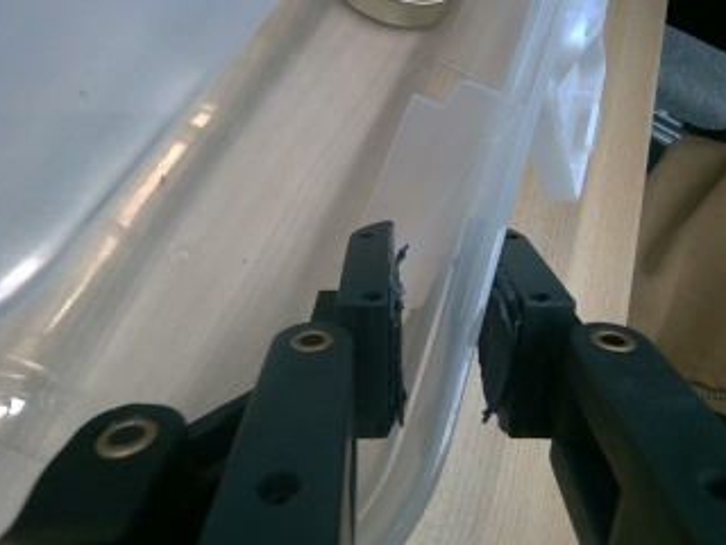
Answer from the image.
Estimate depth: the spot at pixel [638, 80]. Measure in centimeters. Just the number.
26.0
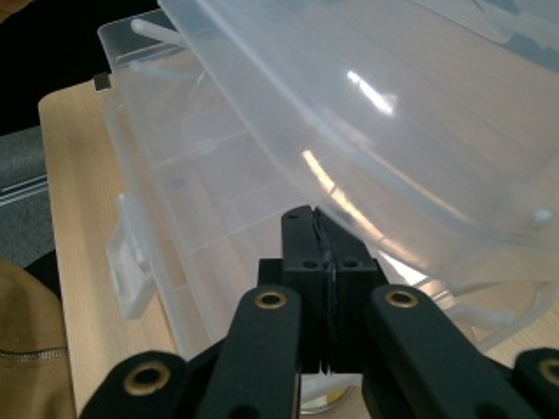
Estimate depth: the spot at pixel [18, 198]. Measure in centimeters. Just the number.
126.4
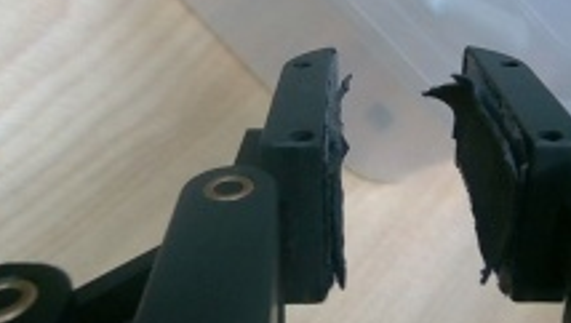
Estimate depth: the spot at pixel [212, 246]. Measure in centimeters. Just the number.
6.8
